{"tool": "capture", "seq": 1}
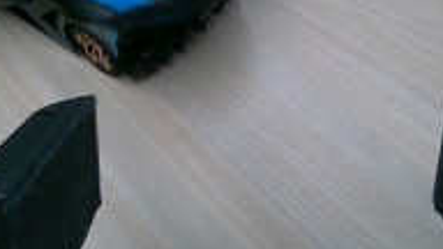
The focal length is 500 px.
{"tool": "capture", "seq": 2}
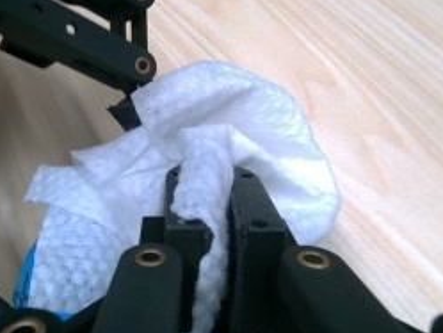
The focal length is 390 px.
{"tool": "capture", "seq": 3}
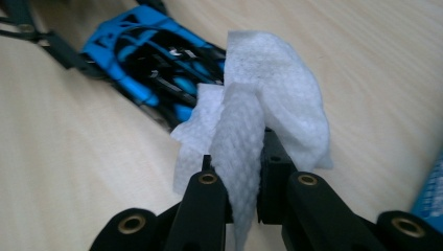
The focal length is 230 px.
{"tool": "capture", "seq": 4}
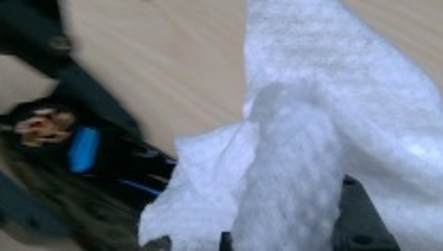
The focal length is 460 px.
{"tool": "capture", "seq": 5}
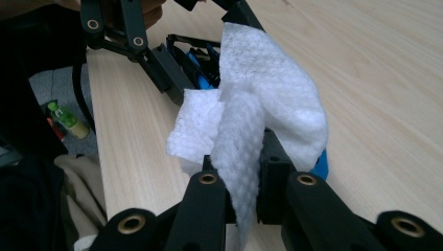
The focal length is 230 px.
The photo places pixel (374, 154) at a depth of 160 mm.
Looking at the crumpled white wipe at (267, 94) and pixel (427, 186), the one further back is pixel (427, 186).
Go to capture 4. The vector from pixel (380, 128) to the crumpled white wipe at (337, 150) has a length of 14 mm.
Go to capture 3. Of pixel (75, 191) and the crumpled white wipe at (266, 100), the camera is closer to the crumpled white wipe at (266, 100).
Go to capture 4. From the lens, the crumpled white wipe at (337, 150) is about 88 mm away.
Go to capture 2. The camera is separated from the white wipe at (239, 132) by 89 mm.
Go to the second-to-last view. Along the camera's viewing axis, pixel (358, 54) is 101 mm out.
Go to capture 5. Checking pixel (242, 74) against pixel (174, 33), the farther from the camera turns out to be pixel (174, 33).
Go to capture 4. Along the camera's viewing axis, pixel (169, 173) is 139 mm out.
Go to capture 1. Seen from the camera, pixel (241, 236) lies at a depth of 141 mm.
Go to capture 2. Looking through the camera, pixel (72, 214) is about 86 mm away.
